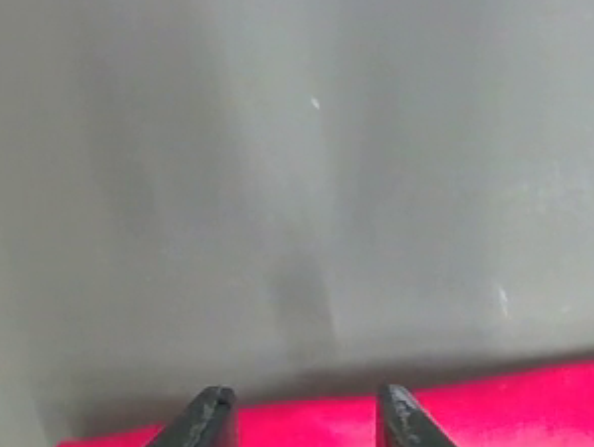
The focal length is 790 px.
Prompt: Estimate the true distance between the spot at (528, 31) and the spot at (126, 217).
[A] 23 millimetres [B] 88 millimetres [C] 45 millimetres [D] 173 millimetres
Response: B

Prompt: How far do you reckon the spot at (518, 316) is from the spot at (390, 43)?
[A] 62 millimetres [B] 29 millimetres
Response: A

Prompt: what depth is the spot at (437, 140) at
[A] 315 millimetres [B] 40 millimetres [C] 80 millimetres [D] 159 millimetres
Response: D

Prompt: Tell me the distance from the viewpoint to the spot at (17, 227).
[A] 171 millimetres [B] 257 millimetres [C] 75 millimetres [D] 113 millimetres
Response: A

